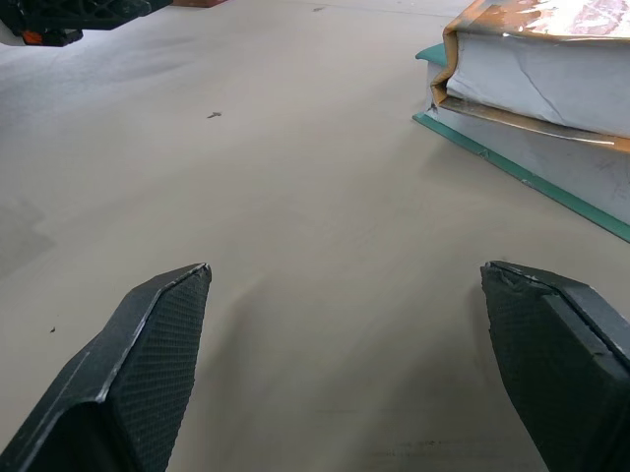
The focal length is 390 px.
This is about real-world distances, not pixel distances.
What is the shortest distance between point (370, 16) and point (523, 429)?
0.331m

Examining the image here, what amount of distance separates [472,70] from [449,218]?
5.0cm

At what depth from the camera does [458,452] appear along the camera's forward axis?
0.273 ft

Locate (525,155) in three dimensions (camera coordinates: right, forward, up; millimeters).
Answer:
(83, 150, 31)

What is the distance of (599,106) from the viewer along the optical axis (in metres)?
0.109

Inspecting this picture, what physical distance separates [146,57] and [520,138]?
0.306 metres

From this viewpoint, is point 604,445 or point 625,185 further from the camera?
point 625,185

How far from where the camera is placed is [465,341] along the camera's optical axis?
0.104 m

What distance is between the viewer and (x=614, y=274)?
116 millimetres

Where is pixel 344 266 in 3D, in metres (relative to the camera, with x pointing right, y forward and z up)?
(0.011, 0.130, -0.010)

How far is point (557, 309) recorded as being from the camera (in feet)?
0.224

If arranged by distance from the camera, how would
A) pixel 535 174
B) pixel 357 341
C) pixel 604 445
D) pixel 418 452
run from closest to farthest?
1. pixel 604 445
2. pixel 418 452
3. pixel 357 341
4. pixel 535 174

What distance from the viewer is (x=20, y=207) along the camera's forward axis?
0.592ft

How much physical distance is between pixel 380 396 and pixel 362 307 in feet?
0.092

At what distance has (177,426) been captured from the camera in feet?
0.245

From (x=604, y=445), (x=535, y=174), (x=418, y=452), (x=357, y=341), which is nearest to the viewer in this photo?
(x=604, y=445)

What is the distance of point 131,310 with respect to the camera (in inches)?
2.75

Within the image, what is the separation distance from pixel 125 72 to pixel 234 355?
28.4cm

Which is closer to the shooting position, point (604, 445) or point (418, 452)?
point (604, 445)

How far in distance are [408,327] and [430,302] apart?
0.037 feet

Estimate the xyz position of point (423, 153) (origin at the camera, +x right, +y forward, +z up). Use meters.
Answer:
(0.051, 0.175, 0.037)

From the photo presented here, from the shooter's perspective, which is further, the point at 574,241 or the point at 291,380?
the point at 574,241

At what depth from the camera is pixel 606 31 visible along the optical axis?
0.101 m
